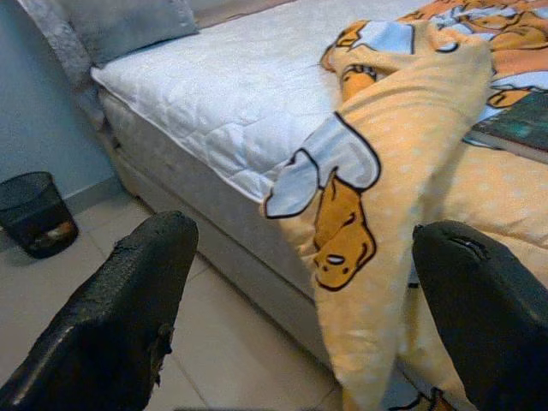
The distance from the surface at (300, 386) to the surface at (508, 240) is 63.3 centimetres.
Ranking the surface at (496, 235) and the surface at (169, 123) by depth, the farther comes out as the surface at (169, 123).
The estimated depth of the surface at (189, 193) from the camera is 95.1 centimetres.
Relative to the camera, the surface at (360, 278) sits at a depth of 38.4 centimetres.
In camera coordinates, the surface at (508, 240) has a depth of 34.9 centimetres.
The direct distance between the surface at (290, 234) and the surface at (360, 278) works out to 16.4 centimetres.
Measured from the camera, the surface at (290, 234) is 52.6 centimetres away.
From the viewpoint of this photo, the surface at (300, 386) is 82.0 centimetres away.
